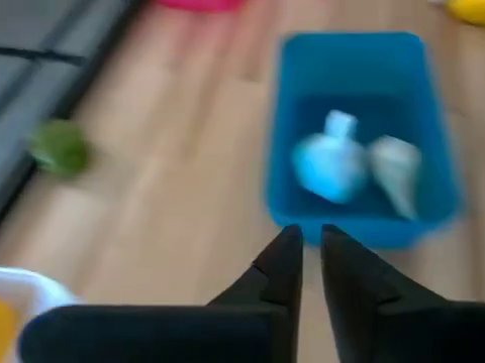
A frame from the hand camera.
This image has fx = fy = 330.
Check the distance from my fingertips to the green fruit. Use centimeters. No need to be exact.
28 cm
